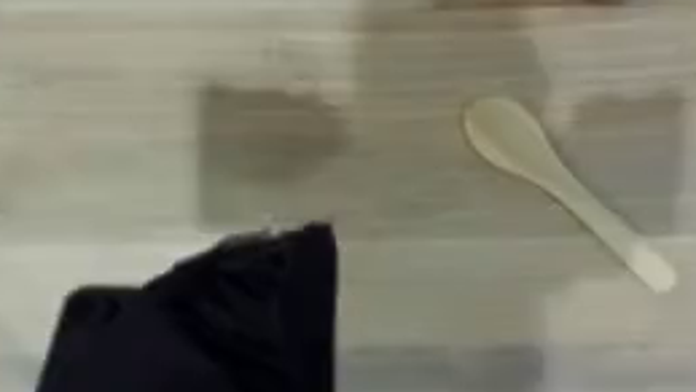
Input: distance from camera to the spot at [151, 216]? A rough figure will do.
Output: The depth is 39 cm.
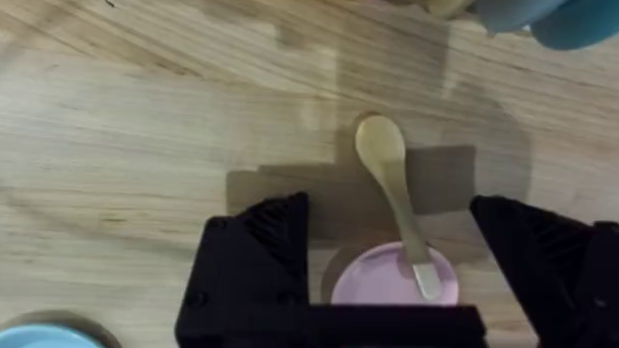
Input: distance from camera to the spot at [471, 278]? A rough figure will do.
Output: The depth is 24 cm.
